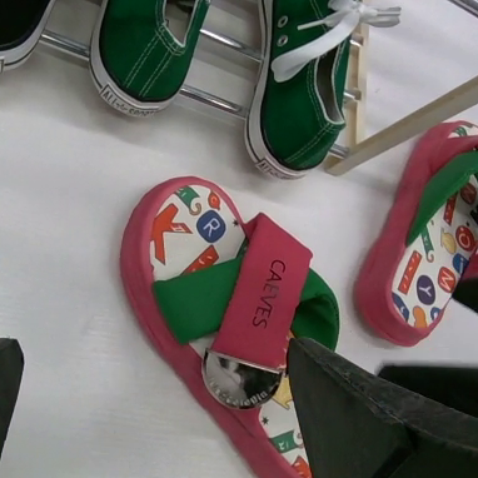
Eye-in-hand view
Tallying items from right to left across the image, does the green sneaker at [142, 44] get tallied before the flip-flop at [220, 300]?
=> no
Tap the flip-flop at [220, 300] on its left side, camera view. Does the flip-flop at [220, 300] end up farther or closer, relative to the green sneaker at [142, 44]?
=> farther
